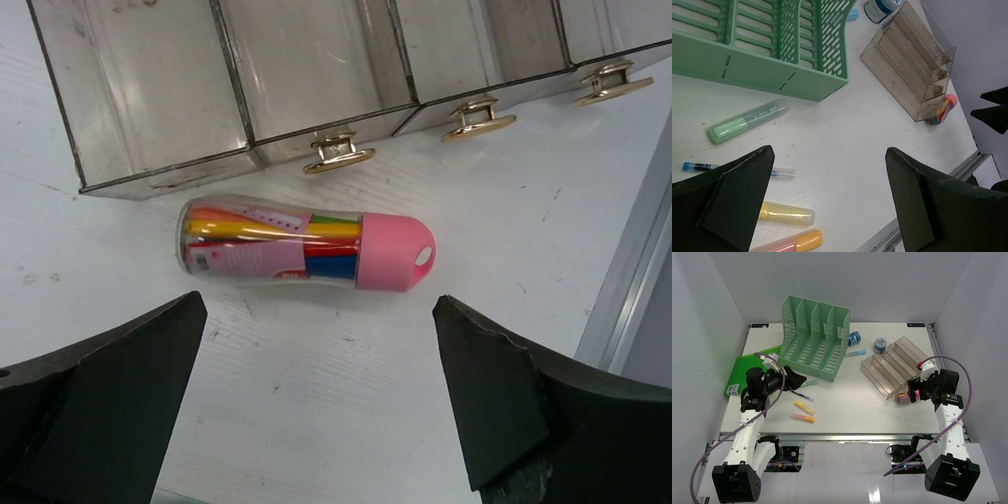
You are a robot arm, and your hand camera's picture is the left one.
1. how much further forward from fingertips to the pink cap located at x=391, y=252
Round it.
0.06m
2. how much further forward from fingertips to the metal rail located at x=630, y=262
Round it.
0.09m
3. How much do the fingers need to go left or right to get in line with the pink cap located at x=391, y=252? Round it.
0.03m right
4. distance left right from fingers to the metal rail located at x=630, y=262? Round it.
0.21m right
